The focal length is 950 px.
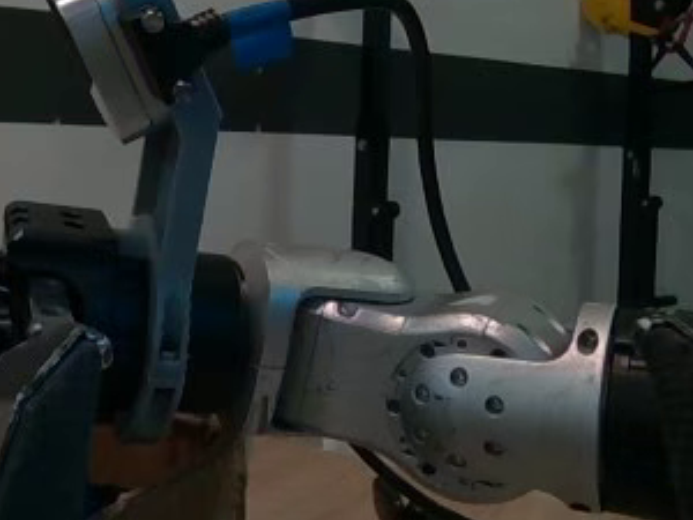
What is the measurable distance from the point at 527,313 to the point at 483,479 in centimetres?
5.2

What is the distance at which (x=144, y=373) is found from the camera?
0.245 metres

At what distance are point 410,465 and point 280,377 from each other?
0.049 meters

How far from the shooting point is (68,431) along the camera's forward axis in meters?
0.090

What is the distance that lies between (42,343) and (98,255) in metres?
0.141

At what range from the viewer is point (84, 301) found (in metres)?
0.231

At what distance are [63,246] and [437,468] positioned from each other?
0.136 meters

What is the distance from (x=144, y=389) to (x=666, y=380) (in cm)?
16.6

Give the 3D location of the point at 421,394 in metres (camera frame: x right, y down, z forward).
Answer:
(0.022, 0.041, 0.292)

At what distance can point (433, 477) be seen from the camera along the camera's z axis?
11.69 inches

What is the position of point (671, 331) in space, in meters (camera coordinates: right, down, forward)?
(0.035, 0.008, 0.107)

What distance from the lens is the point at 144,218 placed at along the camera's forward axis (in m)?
0.242

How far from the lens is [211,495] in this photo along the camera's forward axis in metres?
0.270

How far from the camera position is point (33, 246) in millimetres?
221

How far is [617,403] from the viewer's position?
272 millimetres

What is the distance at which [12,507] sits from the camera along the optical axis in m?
0.075

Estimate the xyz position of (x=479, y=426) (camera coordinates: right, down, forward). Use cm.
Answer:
(3.9, 4.9, 28.4)
